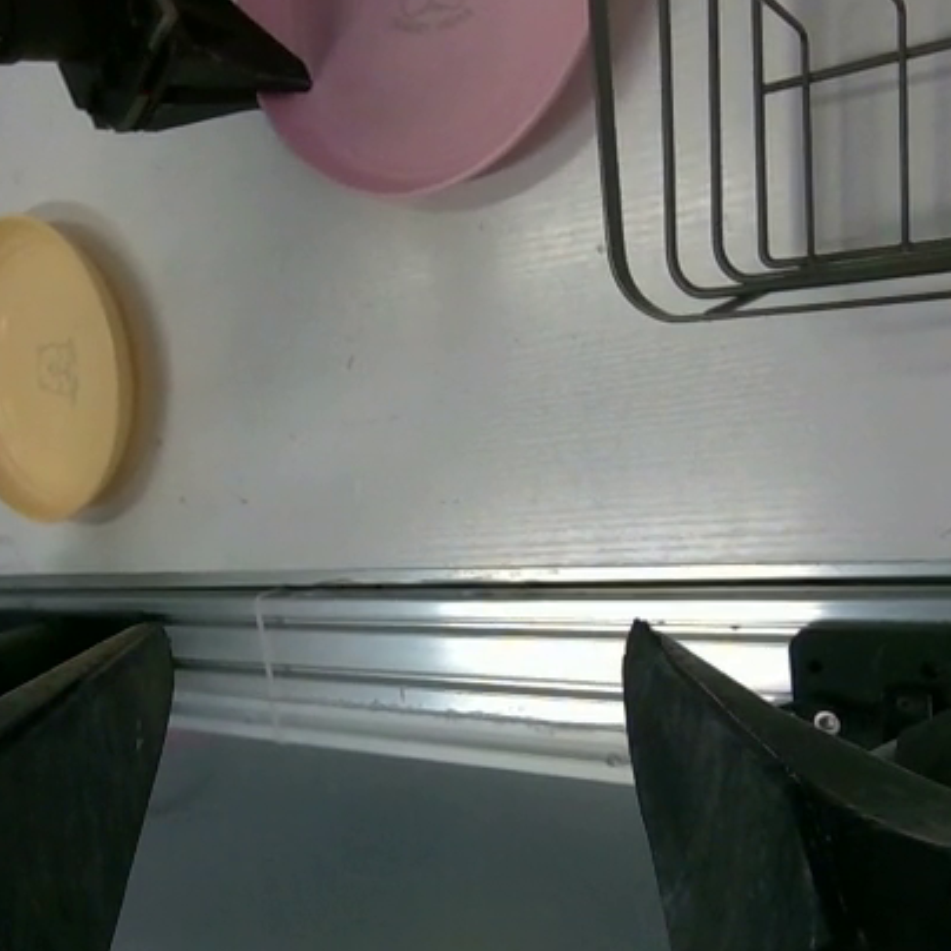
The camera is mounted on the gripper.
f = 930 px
In the pointing direction, the distance still to close between the jaws and the rack at x=839, y=76 is 25.6 cm.
The left/right gap between the gripper fingers and the rack at x=839, y=76 measures 15.1 cm to the right.
